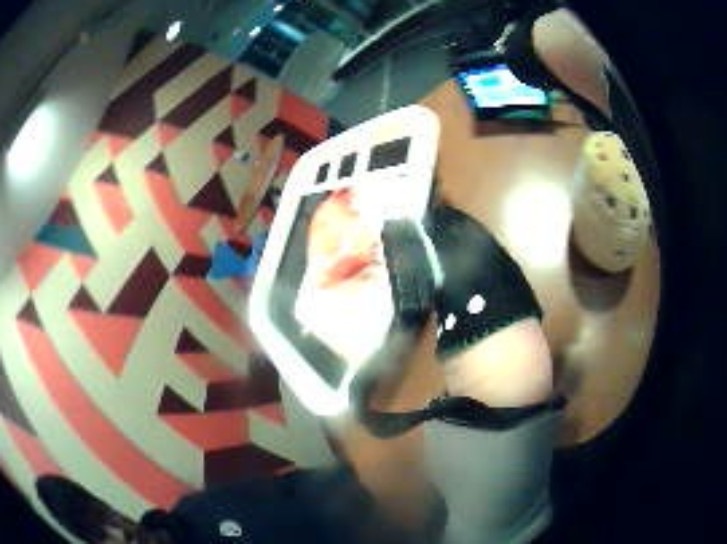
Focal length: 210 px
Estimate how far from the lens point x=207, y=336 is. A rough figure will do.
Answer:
5 feet
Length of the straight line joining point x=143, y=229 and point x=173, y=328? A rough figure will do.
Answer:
4 feet
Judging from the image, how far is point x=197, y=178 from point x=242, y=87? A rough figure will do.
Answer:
5 feet
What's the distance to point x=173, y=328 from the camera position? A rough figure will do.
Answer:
4 feet
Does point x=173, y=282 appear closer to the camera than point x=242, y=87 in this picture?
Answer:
yes
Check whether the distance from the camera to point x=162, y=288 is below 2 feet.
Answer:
no
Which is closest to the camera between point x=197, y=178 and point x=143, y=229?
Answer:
point x=143, y=229
